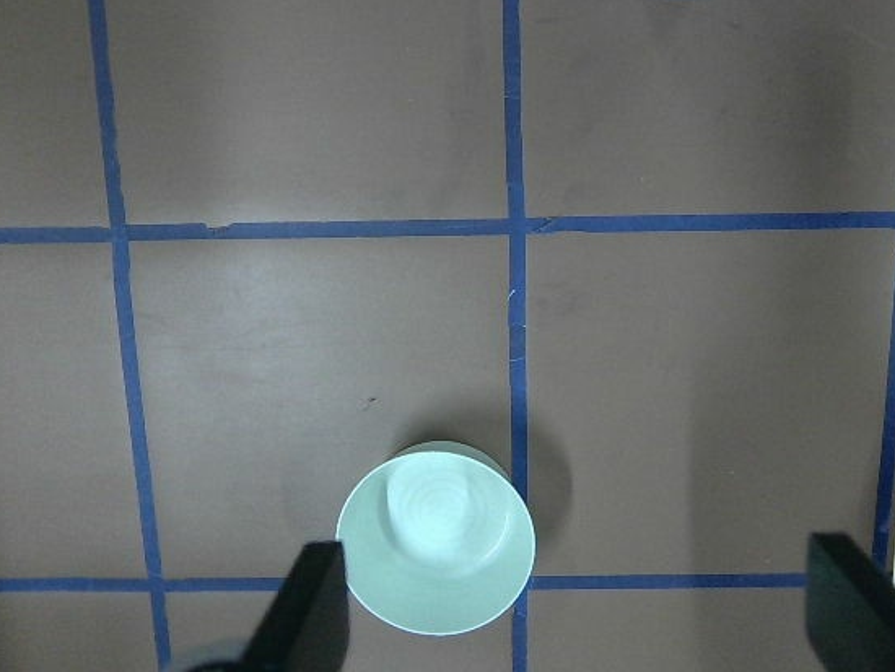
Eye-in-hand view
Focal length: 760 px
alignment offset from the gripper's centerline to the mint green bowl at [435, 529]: Left: 6.6 cm / down: 14.1 cm.
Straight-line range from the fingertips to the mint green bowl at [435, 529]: 35.7 cm.
